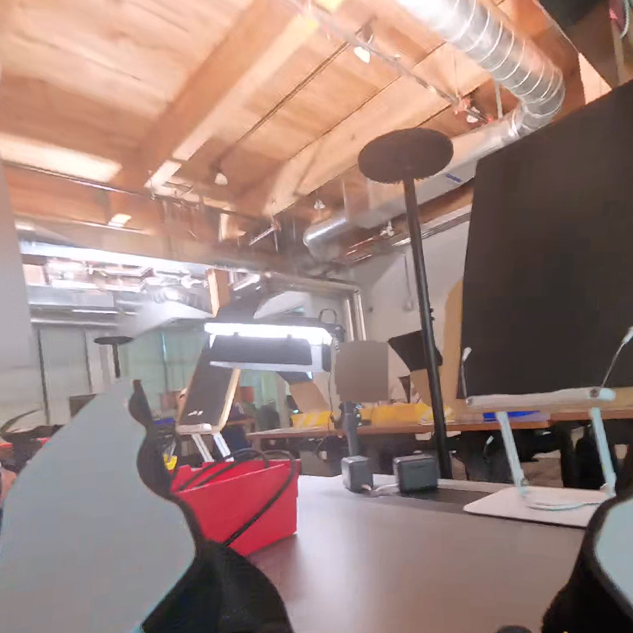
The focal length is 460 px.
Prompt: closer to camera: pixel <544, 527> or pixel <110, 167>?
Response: Pixel <544, 527> is closest.

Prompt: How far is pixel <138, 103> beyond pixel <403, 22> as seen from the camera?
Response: 0.83m.

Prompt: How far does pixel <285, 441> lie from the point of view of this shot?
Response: About 3.35m.

